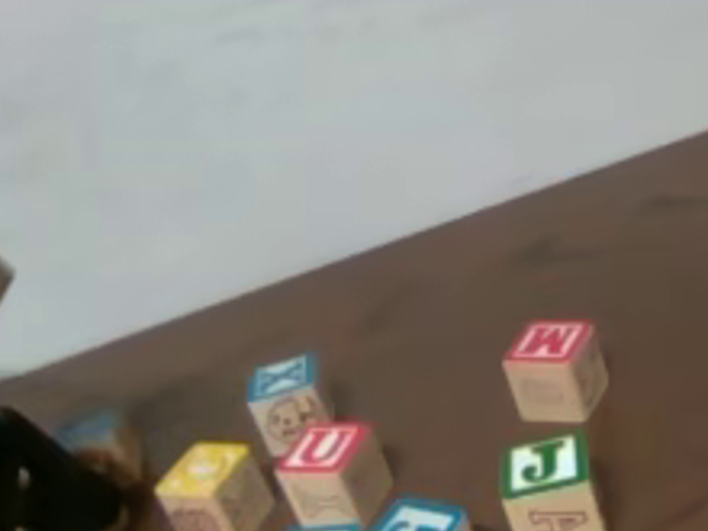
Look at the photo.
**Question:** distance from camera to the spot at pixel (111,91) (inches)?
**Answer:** 23.2

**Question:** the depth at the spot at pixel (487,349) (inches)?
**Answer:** 19.0

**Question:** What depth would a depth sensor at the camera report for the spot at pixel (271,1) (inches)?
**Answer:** 22.7

